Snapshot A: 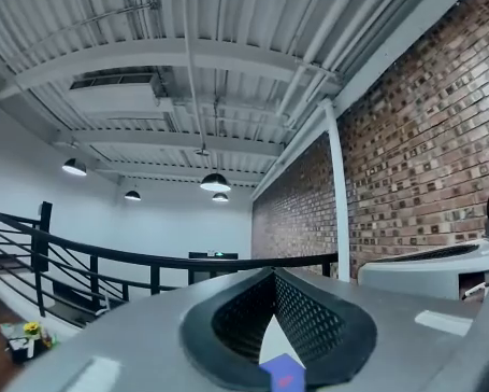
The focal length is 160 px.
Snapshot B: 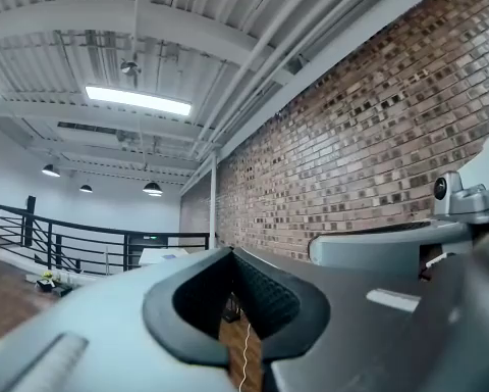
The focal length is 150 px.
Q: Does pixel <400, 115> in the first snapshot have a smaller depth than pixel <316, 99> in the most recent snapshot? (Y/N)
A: Y
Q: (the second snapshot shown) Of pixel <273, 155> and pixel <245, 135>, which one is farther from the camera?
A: pixel <245, 135>
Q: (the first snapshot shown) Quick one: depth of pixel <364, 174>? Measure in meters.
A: ~1.1 m
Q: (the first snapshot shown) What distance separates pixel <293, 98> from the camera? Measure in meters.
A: ~1.9 m
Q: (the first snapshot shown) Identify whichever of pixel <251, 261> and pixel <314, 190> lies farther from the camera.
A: pixel <314, 190>
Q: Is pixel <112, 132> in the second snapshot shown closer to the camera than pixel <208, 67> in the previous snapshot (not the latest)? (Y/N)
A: N
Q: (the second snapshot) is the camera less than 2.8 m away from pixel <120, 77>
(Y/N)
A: Y
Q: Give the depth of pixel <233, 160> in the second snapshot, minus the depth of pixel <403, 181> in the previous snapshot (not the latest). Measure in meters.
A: 1.7 m
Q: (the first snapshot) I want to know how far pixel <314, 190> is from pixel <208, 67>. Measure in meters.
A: ~1.8 m
